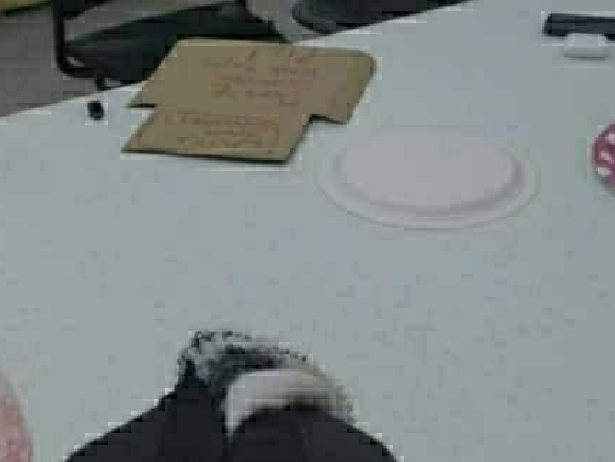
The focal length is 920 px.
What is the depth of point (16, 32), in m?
3.654
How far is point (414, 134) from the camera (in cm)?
95.1
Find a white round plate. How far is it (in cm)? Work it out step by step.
Position in the image: (406, 177)
Endpoints: (318, 178), (535, 178)
Size in pixels = 535 - 318 = 217 px
Real size: about 20.8 cm
Distance = focal length * real size / size in pixels = 920 * 20.8 / 217 = 88.2 cm
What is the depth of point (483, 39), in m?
1.164
